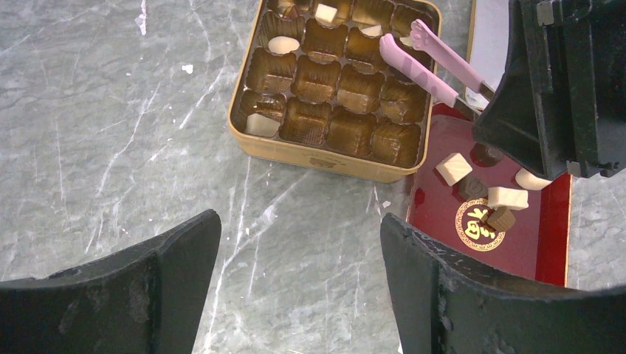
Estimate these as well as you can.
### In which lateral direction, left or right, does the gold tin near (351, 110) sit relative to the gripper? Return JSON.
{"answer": "right"}

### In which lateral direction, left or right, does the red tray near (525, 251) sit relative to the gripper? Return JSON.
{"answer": "right"}

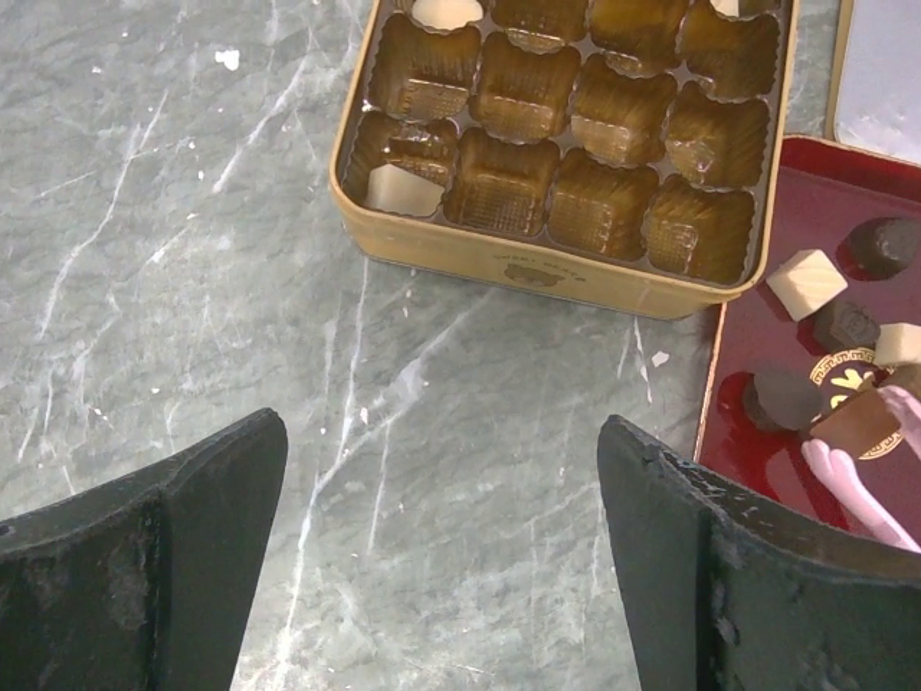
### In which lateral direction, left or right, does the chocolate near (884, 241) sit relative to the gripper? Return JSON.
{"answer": "right"}

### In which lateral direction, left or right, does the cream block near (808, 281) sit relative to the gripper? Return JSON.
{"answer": "right"}

